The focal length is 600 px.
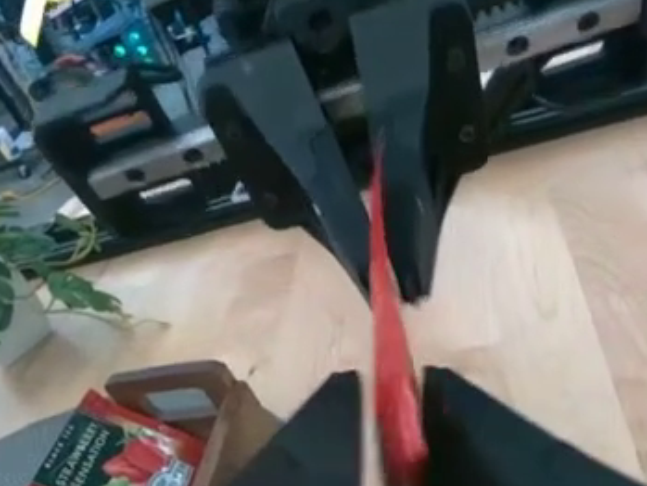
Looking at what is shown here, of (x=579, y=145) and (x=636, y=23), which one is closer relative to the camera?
(x=636, y=23)

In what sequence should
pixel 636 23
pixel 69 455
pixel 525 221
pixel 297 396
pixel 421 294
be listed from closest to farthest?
pixel 421 294 < pixel 636 23 < pixel 69 455 < pixel 297 396 < pixel 525 221

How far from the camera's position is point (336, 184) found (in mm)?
148

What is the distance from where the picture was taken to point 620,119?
1.514ft

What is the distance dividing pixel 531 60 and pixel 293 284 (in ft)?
0.959

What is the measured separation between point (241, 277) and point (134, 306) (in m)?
0.101

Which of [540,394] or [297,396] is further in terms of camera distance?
[297,396]

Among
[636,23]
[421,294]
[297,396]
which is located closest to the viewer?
[421,294]

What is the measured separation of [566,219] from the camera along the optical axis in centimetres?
38.8

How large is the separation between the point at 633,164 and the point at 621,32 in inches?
10.53

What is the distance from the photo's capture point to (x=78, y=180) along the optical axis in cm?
18.7

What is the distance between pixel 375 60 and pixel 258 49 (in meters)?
0.034

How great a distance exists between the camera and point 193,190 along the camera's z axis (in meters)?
0.202

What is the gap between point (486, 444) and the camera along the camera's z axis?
0.240 ft

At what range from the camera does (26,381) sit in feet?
1.548

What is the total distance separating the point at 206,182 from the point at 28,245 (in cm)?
33.9

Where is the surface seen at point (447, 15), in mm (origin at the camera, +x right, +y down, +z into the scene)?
(31, -57, 154)

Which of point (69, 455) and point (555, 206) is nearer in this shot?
point (69, 455)

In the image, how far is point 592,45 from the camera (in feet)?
0.600

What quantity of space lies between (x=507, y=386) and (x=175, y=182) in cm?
19.2

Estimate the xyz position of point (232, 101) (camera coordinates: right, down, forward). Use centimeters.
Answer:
(-2.4, -3.8, 16.4)

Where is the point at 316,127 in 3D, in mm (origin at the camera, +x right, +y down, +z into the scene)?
(-2, -30, 159)

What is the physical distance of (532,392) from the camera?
28.6 centimetres
